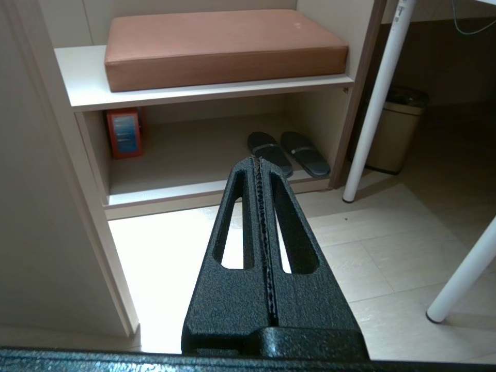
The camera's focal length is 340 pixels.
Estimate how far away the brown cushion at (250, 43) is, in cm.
100.4
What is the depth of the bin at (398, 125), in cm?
127.2
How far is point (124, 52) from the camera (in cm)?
90.8
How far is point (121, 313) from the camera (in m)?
0.75
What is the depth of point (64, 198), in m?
0.53
